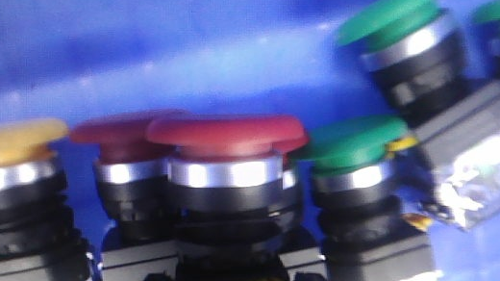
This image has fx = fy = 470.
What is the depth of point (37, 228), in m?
0.138
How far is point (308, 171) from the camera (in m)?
0.163
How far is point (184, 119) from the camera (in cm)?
10.8
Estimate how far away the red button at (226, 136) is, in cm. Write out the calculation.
True span ~ 3.7 cm
Endpoints: (147, 136), (302, 137)
Apparent span = sqrt((302 - 147)**2 + (137 - 136)**2) = 155 px
Depth = focal length * true span / apparent span = 470 * 3.7 / 155 = 11.2 cm
